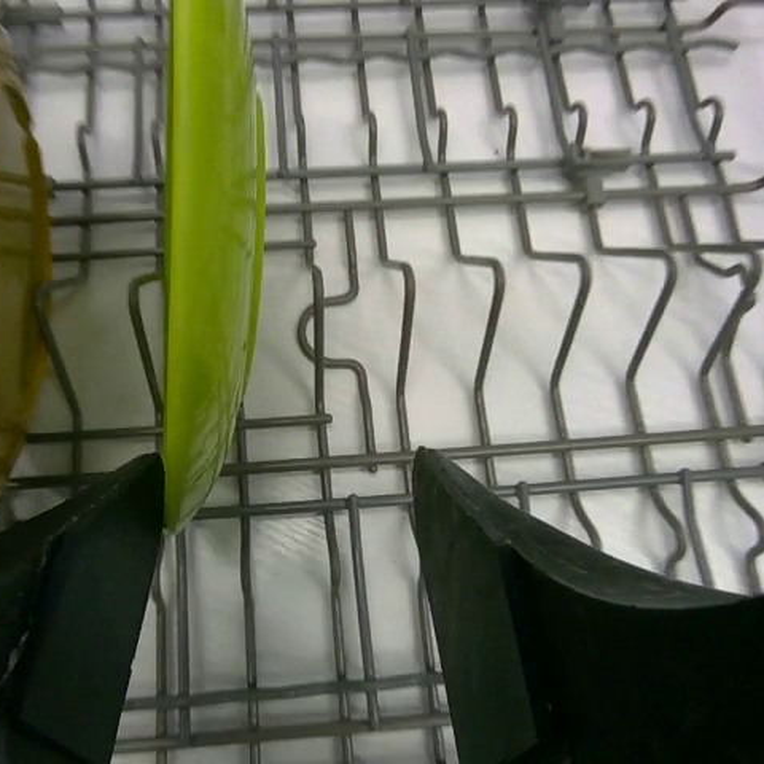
- How far forward along the tool axis does the glossy lime green plate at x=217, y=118 sit relative to the gripper's fingertips in cm?
- ~1.3 centimetres
- How far to the side of the end effector does the glossy lime green plate lie in cm?
- 0.9 centimetres to the left
